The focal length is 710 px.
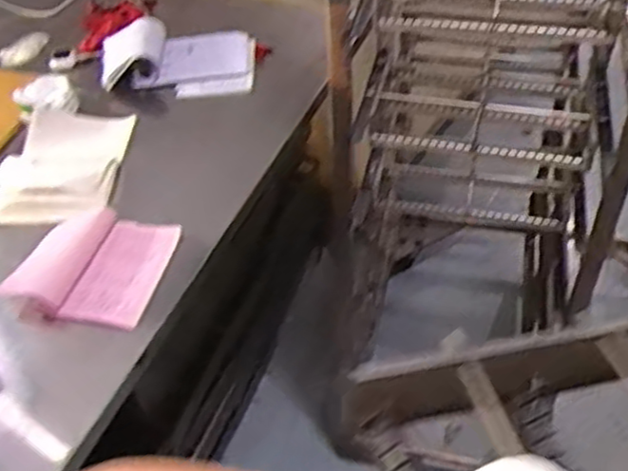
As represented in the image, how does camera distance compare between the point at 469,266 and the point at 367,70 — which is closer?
the point at 367,70

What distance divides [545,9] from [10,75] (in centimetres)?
97.3

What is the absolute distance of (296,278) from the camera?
2036 mm

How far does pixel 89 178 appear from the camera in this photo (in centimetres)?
106.6

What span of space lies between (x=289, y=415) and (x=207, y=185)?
0.69m

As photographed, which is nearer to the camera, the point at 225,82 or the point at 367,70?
the point at 367,70

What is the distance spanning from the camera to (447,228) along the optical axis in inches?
78.60

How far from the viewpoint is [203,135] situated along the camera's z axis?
1.29 metres

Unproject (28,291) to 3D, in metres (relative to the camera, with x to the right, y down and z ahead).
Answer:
(-0.370, 0.072, 0.919)

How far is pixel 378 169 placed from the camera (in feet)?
3.82

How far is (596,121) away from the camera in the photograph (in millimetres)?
965

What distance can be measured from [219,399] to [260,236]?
0.36 m

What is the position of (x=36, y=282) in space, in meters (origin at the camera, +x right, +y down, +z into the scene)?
(-0.375, 0.064, 0.957)

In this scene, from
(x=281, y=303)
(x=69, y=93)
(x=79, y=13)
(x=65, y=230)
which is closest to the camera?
(x=65, y=230)

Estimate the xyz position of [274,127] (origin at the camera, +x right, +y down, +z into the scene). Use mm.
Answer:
(-75, -201, 1323)

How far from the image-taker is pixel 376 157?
3.773ft

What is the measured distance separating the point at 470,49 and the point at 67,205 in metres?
0.82

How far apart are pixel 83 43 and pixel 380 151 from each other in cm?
65.0

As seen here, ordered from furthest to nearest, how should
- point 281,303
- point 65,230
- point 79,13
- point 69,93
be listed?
1. point 281,303
2. point 79,13
3. point 69,93
4. point 65,230

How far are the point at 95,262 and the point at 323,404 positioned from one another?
3.097ft

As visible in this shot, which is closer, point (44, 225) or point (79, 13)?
point (44, 225)

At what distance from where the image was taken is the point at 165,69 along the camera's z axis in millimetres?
1299

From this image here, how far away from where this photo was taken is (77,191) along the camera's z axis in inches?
42.24
